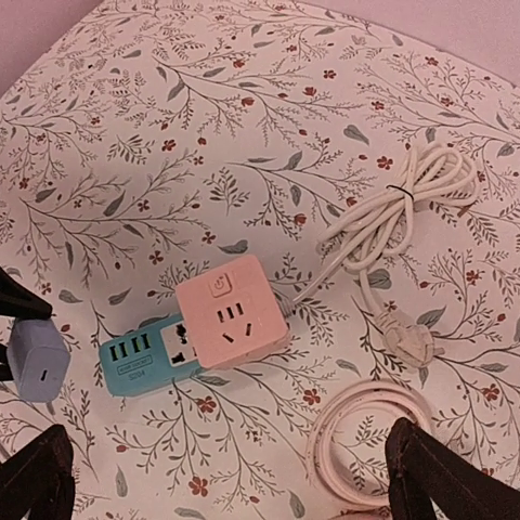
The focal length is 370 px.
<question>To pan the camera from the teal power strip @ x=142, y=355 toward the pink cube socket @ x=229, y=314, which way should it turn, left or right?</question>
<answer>Right.</answer>
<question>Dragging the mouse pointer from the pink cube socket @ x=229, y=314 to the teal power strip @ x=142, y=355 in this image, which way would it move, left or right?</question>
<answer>Left.</answer>
